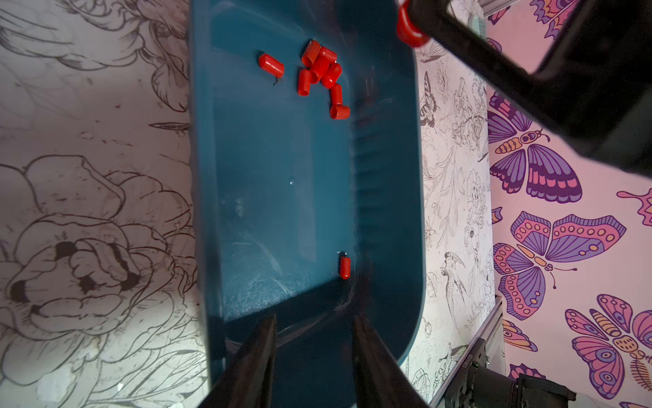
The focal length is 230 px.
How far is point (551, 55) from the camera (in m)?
0.072
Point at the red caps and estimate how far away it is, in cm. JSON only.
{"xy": [320, 67], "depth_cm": 18.7}
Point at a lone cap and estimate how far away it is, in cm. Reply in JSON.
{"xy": [345, 267], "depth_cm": 20.5}
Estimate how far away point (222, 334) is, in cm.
8.3
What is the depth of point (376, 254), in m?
0.209
